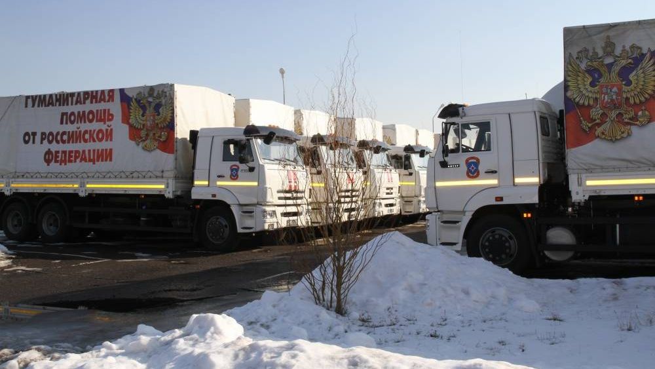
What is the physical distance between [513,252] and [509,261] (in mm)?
154

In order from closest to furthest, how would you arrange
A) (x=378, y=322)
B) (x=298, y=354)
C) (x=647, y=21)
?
(x=298, y=354) → (x=378, y=322) → (x=647, y=21)

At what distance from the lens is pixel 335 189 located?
6.98 meters

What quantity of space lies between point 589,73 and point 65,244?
1340 cm

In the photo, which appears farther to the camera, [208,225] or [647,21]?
[208,225]

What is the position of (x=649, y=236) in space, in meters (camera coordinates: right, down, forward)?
(4.86, 0.79, 9.17)

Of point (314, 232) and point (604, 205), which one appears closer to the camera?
point (314, 232)

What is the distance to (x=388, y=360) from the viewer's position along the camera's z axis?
4.53 meters

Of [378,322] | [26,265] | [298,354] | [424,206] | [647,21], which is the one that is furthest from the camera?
[424,206]

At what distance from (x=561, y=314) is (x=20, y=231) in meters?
15.0

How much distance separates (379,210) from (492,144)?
7.10 metres

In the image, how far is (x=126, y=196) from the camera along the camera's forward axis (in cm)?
1547

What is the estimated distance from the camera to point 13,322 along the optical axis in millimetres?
7047

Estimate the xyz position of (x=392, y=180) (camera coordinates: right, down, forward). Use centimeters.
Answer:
(206, -13, 1944)

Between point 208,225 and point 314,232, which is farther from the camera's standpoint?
point 208,225

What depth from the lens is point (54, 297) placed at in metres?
8.75

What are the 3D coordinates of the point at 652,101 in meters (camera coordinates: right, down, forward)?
(4.76, -1.22, 8.91)

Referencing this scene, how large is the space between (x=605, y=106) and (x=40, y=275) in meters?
9.82

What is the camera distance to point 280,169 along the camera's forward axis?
13.6 metres

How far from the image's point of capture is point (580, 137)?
30.7ft

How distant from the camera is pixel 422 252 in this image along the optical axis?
8.64m

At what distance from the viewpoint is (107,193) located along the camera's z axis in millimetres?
15344

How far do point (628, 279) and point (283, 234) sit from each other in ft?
16.1
